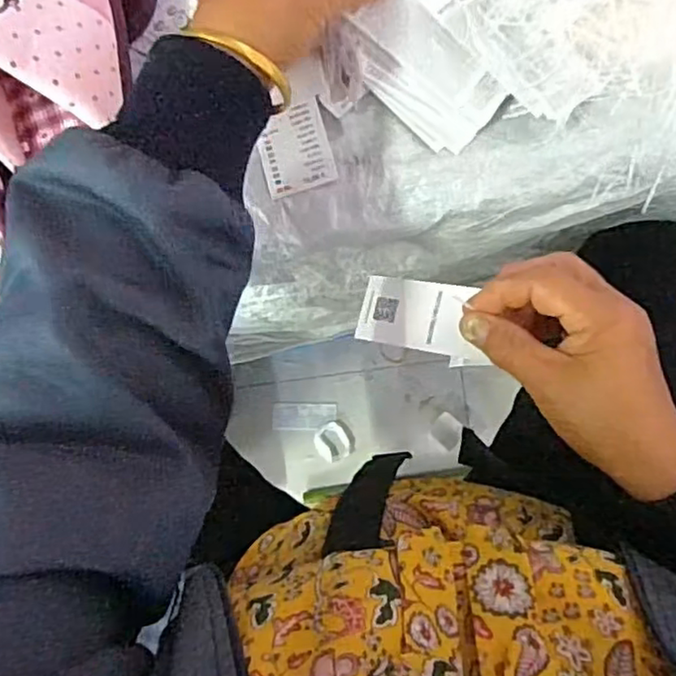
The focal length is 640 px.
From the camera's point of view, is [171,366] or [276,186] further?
[276,186]

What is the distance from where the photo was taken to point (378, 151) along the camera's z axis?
0.396 meters

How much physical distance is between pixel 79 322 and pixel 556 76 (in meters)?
0.291

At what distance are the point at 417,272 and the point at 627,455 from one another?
0.683ft

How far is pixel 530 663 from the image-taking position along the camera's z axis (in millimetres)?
233

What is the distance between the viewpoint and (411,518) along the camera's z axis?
14.38 inches

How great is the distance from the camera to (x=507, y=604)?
0.266 m

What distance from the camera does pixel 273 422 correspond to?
3.036 ft

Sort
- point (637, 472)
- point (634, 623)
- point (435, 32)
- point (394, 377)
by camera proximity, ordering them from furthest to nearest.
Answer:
point (394, 377) > point (435, 32) > point (637, 472) > point (634, 623)

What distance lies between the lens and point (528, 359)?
33.2cm

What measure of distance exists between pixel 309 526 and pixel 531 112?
0.909 feet

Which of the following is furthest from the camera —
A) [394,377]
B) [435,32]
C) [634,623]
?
[394,377]

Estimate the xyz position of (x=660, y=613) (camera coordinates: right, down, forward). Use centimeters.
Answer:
(13.1, 11.1, 25.8)

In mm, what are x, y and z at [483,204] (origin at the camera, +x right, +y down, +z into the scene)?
(88, -81, 385)

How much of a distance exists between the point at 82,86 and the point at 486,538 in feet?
1.076

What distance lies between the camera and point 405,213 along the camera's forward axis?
1.286 feet

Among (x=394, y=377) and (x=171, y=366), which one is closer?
(x=171, y=366)

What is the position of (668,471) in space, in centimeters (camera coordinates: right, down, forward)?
(15.8, 6.4, 30.4)

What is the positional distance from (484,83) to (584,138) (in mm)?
66

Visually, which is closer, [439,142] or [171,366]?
[171,366]

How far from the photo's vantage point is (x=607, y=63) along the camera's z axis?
0.358 meters

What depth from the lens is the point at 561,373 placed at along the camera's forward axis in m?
0.322
